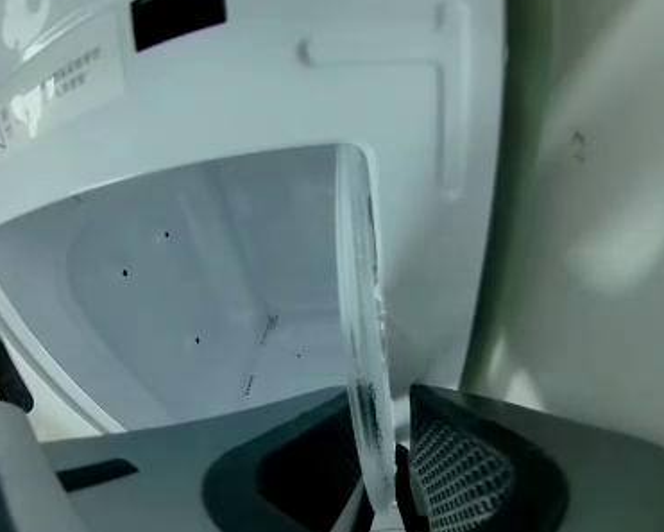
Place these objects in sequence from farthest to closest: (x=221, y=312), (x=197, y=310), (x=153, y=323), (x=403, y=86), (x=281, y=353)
(x=281, y=353) > (x=221, y=312) > (x=197, y=310) > (x=153, y=323) > (x=403, y=86)

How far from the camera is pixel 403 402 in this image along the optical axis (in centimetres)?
10.6

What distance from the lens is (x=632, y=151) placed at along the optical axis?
2.8cm

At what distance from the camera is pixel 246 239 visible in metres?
0.349

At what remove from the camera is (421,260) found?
64 millimetres

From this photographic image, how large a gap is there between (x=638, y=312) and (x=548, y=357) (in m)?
0.039

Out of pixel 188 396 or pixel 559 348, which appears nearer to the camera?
pixel 559 348

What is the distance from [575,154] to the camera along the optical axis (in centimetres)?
4.3

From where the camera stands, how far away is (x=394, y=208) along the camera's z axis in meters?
0.058

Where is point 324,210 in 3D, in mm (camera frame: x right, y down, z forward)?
(-10, -66, 325)

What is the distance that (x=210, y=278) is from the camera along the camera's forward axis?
12.34 inches

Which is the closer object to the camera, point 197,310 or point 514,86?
point 514,86

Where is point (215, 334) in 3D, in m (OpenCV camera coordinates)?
(-0.135, 0.077, 0.308)

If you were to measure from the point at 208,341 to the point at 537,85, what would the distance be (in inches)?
13.19

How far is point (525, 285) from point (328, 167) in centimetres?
25.5

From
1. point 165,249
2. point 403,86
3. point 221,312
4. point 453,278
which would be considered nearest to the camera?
point 403,86

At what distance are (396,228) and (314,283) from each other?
33.9 cm

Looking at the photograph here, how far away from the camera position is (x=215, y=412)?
261 millimetres

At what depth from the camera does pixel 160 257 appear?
0.789ft

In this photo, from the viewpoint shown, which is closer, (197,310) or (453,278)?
(453,278)

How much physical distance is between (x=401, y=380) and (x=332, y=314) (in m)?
0.318

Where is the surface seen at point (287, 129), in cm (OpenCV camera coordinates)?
(-1.0, -2.6, 5.0)
